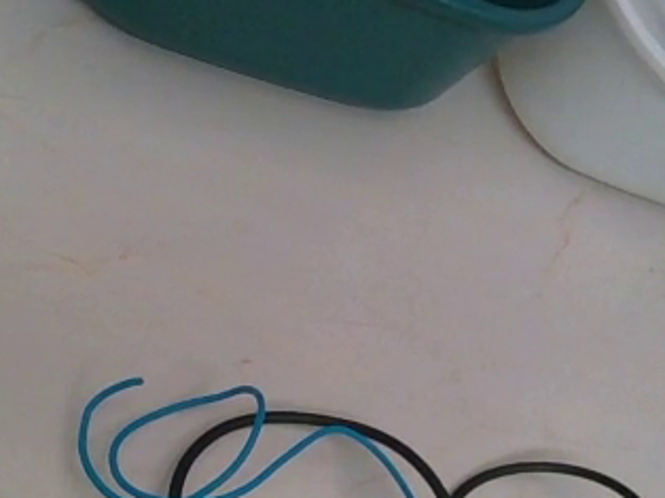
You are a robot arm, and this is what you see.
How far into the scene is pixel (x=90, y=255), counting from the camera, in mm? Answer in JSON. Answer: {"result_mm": 213}
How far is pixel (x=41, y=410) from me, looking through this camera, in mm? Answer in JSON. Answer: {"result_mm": 189}
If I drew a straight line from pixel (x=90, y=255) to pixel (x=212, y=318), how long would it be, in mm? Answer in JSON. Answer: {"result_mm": 36}
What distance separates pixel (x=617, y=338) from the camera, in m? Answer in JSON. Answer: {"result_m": 0.301}
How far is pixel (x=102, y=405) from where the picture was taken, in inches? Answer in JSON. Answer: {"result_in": 7.7}
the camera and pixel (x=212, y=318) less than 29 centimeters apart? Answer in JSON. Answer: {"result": true}
